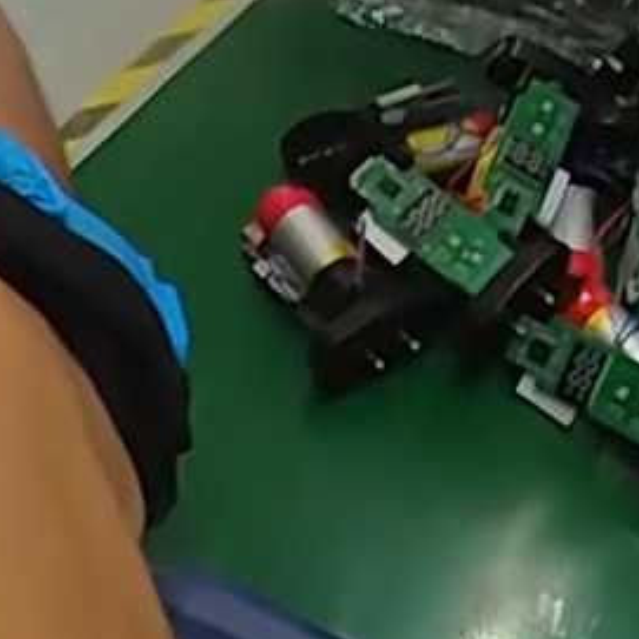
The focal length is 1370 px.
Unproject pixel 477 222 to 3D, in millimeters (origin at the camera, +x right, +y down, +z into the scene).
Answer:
(36, -22, 308)

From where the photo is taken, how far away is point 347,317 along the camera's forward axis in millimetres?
296

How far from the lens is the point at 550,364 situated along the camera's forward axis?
29.7 cm

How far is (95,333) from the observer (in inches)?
7.48

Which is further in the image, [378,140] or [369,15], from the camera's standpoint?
[369,15]

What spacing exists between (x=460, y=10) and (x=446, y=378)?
0.423ft

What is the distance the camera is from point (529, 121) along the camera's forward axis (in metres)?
0.323

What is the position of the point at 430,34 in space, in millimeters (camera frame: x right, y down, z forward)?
(32, -82, 389)

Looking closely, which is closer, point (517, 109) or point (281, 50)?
point (517, 109)

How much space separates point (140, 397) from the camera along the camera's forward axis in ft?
0.624

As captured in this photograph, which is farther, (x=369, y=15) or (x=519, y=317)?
(x=369, y=15)

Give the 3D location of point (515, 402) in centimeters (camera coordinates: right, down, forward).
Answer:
(4.4, 1.8, 30.6)

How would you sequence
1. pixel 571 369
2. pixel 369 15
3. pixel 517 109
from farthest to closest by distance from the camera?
pixel 369 15 → pixel 517 109 → pixel 571 369

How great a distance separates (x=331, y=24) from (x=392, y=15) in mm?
19

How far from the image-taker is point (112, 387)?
0.188 m

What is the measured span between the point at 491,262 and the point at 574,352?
0.028m

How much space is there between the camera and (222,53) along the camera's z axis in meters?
0.443

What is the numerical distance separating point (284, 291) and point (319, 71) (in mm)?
120

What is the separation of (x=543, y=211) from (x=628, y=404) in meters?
0.057

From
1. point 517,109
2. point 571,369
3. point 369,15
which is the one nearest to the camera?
point 571,369

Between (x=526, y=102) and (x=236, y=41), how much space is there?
141 millimetres

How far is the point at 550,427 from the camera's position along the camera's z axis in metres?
0.302

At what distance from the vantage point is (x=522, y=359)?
0.302 metres
